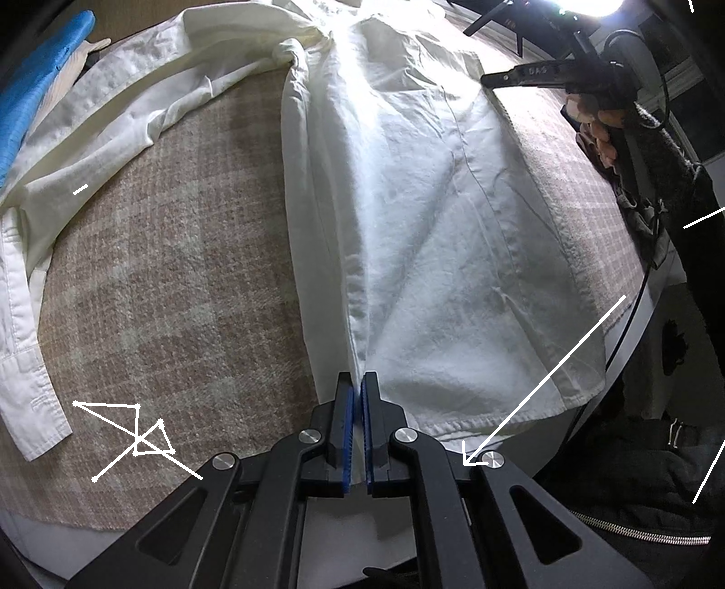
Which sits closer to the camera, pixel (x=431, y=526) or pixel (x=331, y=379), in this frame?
pixel (x=431, y=526)

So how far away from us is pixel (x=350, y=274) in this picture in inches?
4.3

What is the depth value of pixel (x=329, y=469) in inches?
2.5

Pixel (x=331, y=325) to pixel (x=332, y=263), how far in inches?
1.0

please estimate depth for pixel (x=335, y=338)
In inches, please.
4.3

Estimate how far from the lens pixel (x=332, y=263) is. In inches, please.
4.4

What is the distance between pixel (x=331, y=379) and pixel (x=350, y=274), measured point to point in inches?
1.7

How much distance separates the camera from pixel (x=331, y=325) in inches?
4.3

